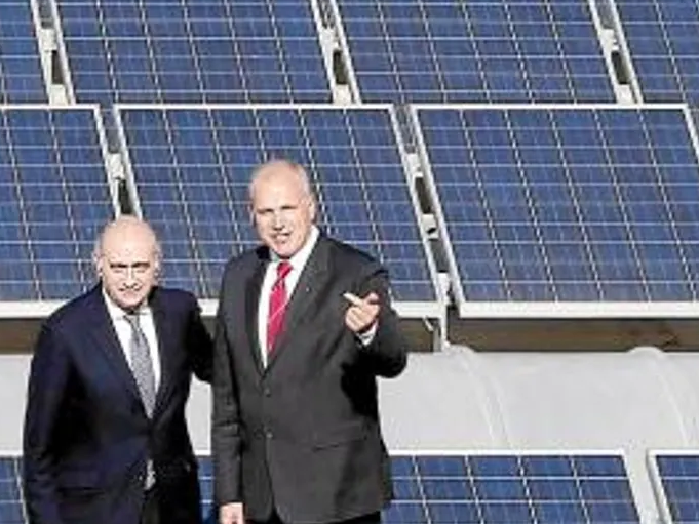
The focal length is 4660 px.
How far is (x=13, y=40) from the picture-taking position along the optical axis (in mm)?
26918

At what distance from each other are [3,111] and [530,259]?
117 inches

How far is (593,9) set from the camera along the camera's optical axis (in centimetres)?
2804

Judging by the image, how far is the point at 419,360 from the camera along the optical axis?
79.3ft

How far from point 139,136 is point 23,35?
6.44 ft

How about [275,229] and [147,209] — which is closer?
[275,229]

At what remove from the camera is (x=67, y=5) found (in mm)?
27219

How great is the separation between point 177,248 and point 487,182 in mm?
1857

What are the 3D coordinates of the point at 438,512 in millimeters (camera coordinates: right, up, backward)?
(408, -1145, -21348)

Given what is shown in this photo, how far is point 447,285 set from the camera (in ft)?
81.9

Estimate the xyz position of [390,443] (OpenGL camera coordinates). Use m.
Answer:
(0.21, -0.91, -23.35)

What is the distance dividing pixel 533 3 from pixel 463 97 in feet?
3.53

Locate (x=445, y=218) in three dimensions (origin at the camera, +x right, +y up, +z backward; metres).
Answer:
(0.52, 0.23, -25.23)

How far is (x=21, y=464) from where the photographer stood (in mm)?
21303

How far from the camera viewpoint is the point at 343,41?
2735cm

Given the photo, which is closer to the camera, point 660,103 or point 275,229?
point 275,229

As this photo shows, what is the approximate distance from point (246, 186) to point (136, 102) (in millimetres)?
1624

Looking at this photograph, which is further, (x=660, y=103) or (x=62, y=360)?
(x=660, y=103)

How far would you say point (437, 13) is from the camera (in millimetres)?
27736

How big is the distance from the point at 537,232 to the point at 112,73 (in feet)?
9.86

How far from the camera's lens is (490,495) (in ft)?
70.3
